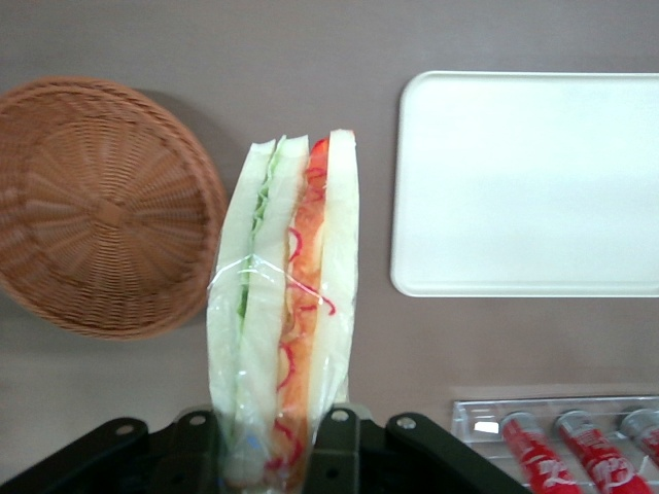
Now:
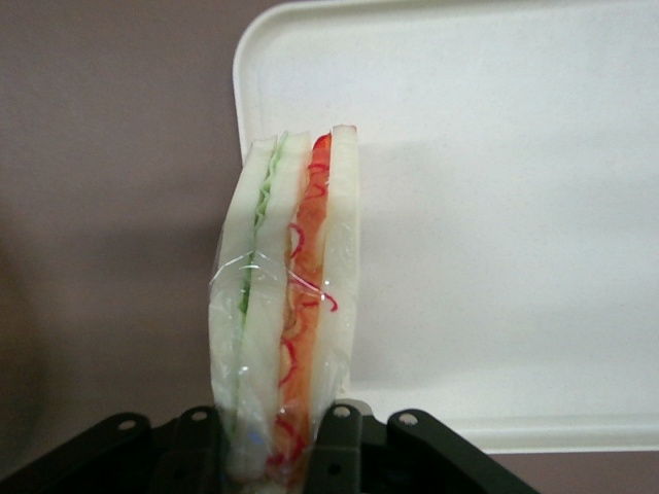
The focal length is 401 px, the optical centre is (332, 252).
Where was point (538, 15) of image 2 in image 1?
[547, 82]
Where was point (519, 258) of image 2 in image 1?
[524, 200]
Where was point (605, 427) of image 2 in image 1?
[555, 289]
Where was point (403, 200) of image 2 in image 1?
[472, 166]
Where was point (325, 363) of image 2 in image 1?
moved
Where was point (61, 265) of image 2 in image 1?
hidden
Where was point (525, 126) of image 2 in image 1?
[535, 134]
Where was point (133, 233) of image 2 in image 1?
hidden
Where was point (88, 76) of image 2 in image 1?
[320, 89]
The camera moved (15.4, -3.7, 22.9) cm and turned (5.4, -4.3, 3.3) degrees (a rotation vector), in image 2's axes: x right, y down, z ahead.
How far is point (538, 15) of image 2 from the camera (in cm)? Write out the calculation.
In image 1: (547, 82)
Lens distortion: small
Corrected for the turn = (547, 82) rotated by (-5.4, 4.3, -3.3) degrees = (569, 106)
Disparity in y = 106 − 15 = 91 px
Pixels from centre = 106 − 252 = -146 px
Depth = (focal length × move down − pixels from centre × move ahead) / disparity = (401 × (-3.7) − (-146) × 22.9) / 91 = (-1483.7 − (-3343.4)) / 91 = 1859.7 / 91 = 20.4 cm
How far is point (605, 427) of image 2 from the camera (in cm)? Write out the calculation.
In image 1: (555, 289)
Lens distortion: small
Corrected for the turn = (555, 289) rotated by (-5.4, 4.3, -3.3) degrees = (602, 316)
Disparity in y = 316 − 427 = -111 px
Pixels from centre = 316 − 252 = 64 px
Depth = (focal length × move down − pixels from centre × move ahead) / disparity = (401 × (-3.7) − 64 × 22.9) / (-111) = (-1483.7 − 1465.6) / (-111) = -2949.3 / (-111) = 26.6 cm
